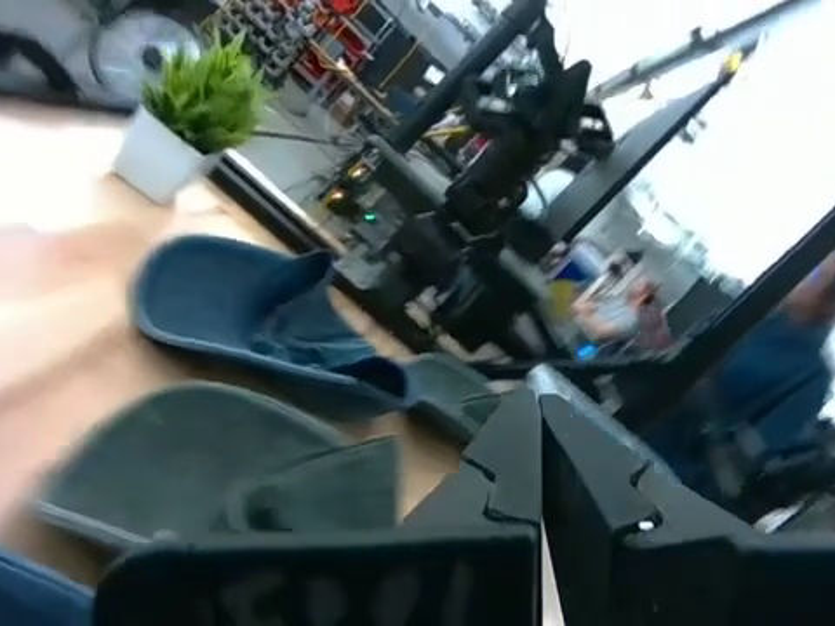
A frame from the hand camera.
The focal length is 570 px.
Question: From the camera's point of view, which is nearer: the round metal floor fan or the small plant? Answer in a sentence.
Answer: The round metal floor fan and the small plant differ in depth, and the closer of them is the small plant.

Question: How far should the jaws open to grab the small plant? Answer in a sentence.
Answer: The small plant has a width of 0.10 meters.

